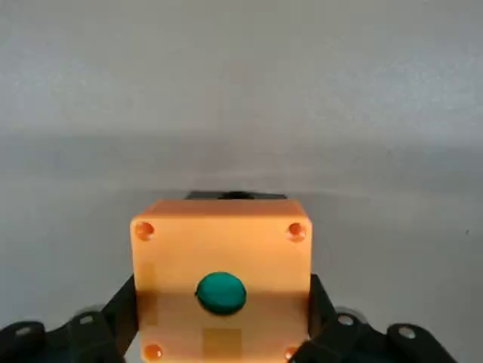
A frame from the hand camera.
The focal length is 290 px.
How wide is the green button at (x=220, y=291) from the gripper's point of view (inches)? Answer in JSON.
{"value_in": 0.8}
